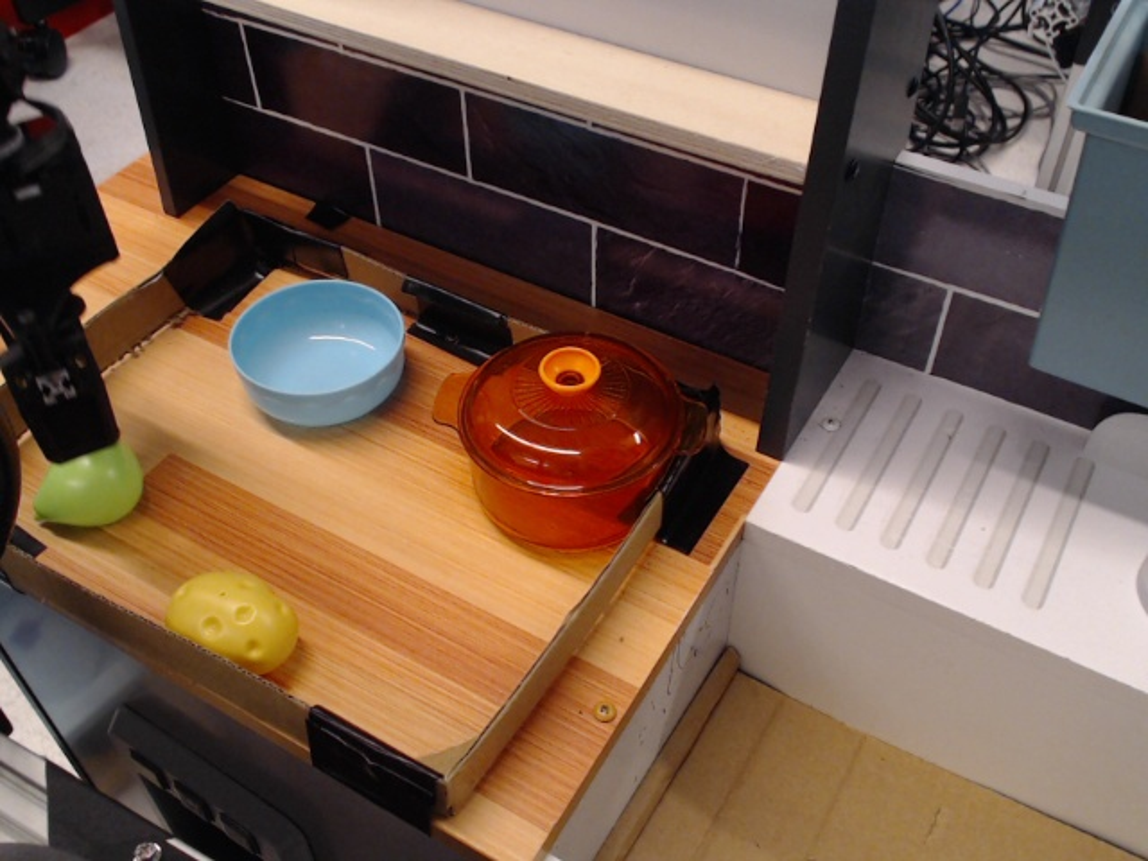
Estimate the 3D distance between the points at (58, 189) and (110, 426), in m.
0.085
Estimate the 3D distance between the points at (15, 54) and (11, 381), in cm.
11.0
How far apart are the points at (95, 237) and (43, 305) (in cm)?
3.4
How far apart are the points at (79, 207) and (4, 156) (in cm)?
2.8
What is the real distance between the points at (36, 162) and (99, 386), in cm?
7.7
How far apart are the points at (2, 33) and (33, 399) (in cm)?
12.1
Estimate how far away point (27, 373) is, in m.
0.367
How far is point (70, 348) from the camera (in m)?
0.370
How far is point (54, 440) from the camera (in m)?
0.393
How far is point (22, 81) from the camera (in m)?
0.370
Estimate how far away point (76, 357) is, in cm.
37.2
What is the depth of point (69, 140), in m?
0.366
